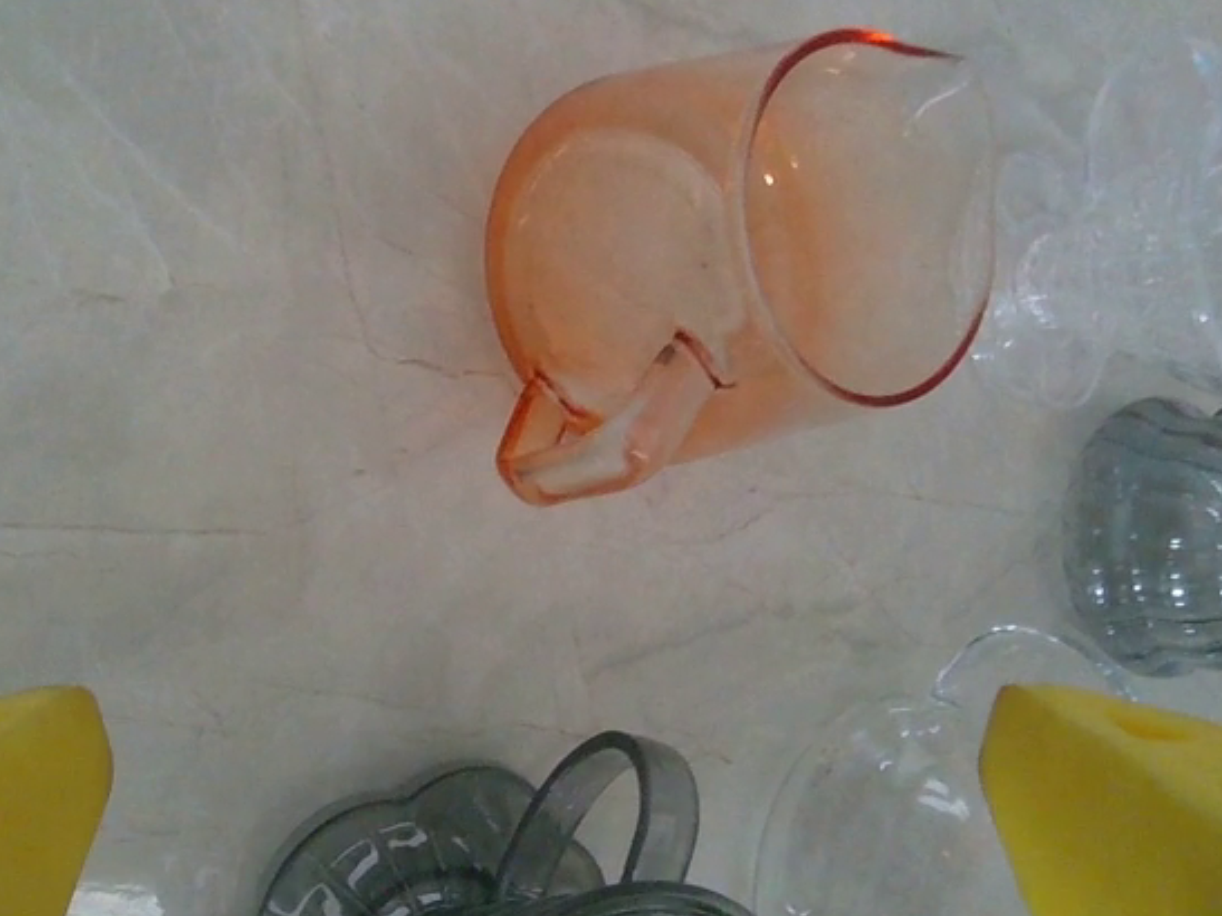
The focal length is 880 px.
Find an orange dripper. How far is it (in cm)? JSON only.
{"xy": [729, 278], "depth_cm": 16.2}
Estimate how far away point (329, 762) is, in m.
0.204
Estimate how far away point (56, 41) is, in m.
0.181
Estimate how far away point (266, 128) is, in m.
0.201
